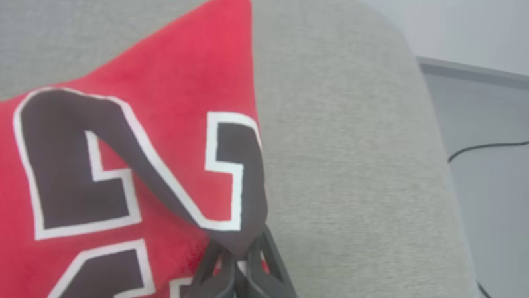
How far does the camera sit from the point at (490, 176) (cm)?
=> 75.1
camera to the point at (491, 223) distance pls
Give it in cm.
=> 71.0
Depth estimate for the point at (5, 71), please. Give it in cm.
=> 20.6
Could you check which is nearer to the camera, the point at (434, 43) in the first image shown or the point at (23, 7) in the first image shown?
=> point at (23, 7) in the first image shown
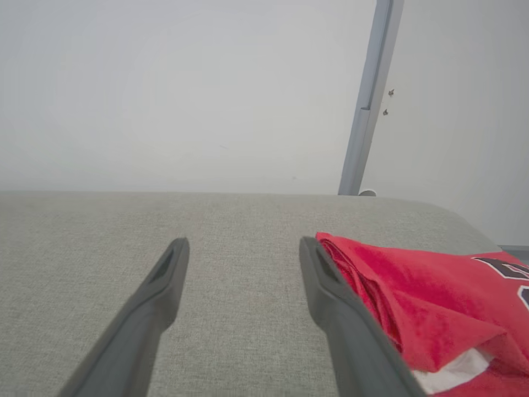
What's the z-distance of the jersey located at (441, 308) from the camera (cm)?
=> 20.3
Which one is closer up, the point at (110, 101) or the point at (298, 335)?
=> point at (298, 335)
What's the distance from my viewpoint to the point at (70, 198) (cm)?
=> 39.4
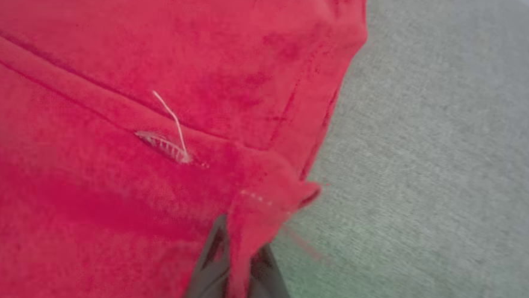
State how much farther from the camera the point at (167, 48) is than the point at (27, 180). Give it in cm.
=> 3.0
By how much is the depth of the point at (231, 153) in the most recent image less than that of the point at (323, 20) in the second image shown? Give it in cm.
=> 34.3
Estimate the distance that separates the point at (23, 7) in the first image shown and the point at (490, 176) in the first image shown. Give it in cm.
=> 86.4
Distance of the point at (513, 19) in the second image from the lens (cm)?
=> 53.2
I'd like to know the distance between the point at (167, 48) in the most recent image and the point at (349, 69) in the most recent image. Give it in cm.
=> 9.3
